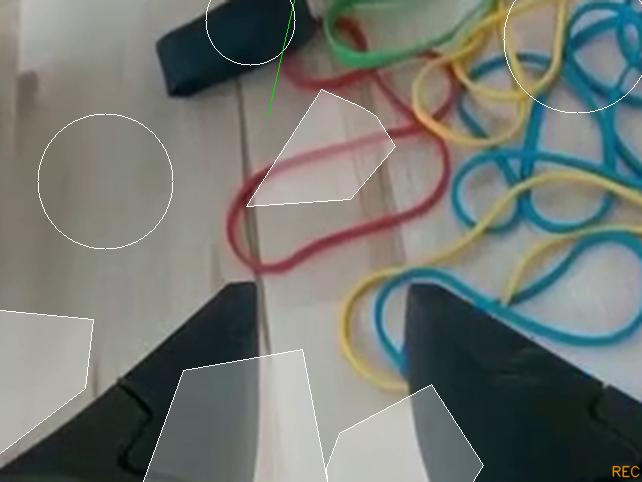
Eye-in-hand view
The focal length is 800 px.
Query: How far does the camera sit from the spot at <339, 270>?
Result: about 0.241 metres
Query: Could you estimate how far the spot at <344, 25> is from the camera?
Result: about 0.272 metres
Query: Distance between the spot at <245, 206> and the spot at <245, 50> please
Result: about 0.052 metres
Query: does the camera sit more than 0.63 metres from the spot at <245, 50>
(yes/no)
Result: no
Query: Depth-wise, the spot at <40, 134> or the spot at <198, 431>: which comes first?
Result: the spot at <198, 431>
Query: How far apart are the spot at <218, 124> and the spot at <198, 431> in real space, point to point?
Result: about 0.211 metres
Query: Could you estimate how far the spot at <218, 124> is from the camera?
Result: about 0.268 metres
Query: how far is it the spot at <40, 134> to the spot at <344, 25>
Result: about 0.116 metres
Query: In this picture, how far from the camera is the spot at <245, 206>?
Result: about 0.255 metres
